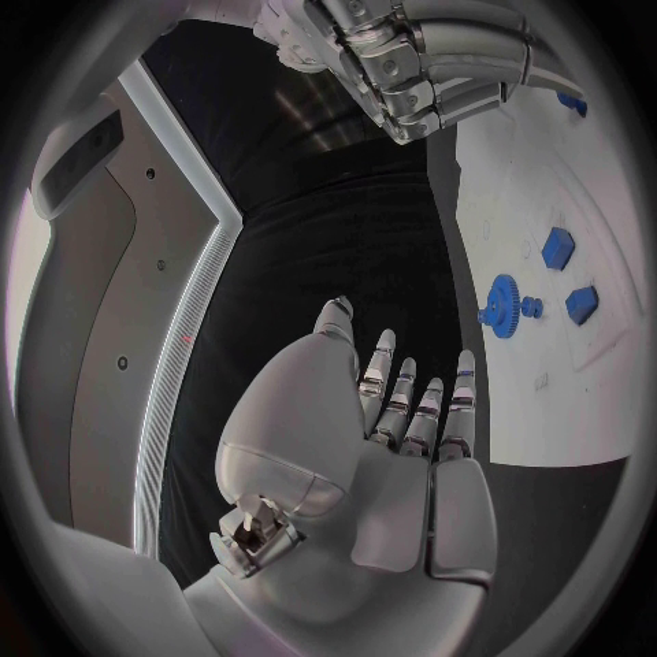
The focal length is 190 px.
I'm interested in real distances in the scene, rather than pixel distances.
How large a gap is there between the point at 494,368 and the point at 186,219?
1715 millimetres

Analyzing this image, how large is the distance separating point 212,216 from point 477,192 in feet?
5.678

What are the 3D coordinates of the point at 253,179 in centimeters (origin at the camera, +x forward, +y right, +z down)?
(126.2, -62.9, -97.5)

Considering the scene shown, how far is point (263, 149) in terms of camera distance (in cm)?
104.1

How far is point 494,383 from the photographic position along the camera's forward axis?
190mm

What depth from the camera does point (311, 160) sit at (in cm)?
108.8

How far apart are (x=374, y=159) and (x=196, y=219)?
134.8 centimetres

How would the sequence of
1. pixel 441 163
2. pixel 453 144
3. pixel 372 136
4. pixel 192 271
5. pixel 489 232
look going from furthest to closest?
pixel 192 271 → pixel 372 136 → pixel 441 163 → pixel 453 144 → pixel 489 232

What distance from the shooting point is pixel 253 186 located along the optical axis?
4.333 feet

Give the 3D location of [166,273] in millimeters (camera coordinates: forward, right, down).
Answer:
(991, -1160, -322)

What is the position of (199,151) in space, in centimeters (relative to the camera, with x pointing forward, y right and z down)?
(96.7, -101.4, -109.9)

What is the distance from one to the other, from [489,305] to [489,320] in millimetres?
15

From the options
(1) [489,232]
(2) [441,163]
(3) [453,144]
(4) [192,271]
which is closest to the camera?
(1) [489,232]

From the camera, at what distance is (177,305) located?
3.657 feet

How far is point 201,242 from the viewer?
123.9 centimetres

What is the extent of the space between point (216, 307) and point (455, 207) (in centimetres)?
136.4

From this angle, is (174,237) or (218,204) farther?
(218,204)

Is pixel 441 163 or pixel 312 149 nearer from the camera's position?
pixel 441 163

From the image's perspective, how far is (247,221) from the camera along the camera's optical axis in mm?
1548

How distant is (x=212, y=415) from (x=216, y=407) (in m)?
0.044

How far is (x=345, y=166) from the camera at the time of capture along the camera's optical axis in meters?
1.085

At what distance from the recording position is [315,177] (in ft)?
3.903

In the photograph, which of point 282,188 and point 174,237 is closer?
point 174,237
